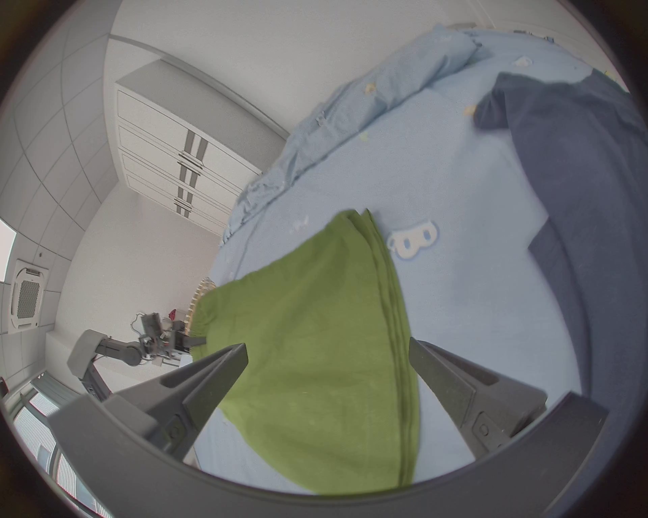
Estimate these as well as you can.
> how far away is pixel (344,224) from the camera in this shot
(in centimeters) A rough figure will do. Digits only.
17
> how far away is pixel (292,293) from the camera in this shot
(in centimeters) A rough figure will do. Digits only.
19
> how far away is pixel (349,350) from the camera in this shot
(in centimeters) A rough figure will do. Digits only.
14
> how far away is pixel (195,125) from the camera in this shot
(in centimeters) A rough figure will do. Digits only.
84
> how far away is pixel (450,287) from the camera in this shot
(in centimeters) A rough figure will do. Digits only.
11
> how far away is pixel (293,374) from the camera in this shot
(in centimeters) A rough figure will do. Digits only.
15
